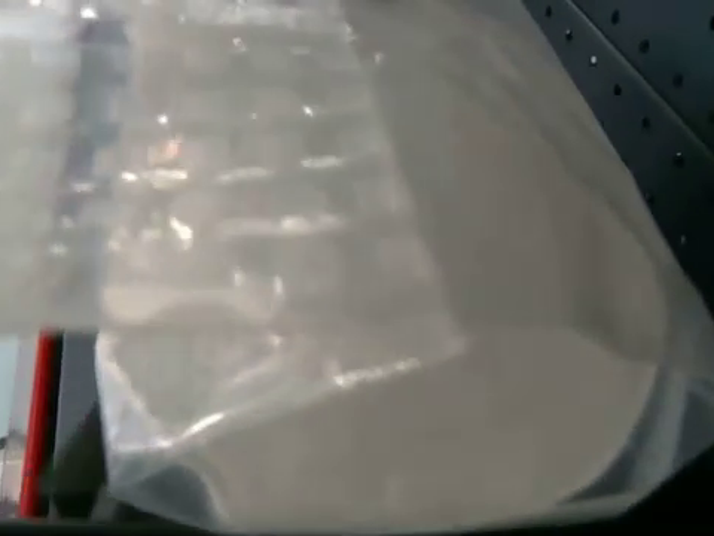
Pixel (695, 204) has a depth from the camera of 22.4 cm.
The distance from the camera to pixel (635, 154) is 25.4 cm.
From the viewpoint of this photo, pixel (702, 160) is 21.9 cm away.
